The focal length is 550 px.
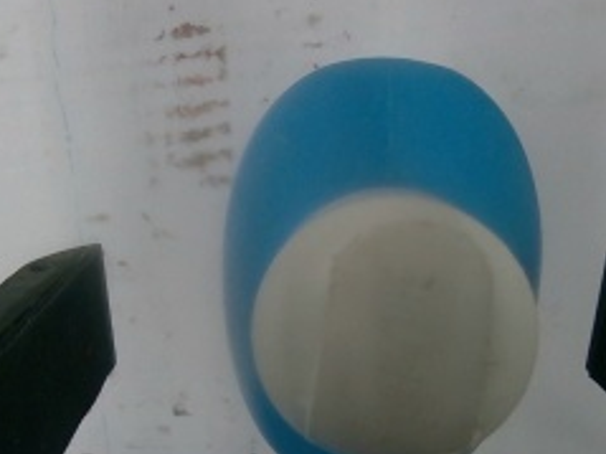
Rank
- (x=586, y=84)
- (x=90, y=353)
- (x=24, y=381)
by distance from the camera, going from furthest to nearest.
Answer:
(x=586, y=84), (x=90, y=353), (x=24, y=381)

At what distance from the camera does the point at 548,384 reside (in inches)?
9.33

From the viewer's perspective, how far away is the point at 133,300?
0.25 meters

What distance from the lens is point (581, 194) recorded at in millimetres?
230

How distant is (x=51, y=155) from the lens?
0.794ft

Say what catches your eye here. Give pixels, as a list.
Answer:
- bottle (384, 130)

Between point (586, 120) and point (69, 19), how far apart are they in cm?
21.9

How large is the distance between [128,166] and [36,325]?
0.18 meters

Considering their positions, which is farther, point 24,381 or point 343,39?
point 343,39

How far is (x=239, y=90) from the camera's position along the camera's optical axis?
0.769ft

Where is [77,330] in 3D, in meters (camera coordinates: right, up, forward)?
(-0.035, -0.016, 0.085)

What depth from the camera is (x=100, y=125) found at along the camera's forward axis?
0.24 m

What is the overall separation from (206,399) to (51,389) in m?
0.19

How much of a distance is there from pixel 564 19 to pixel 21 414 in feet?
0.77

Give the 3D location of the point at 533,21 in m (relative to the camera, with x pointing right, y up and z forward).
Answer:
(0.093, 0.082, 0.223)

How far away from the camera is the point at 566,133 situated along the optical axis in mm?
228

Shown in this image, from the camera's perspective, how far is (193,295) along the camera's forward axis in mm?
251
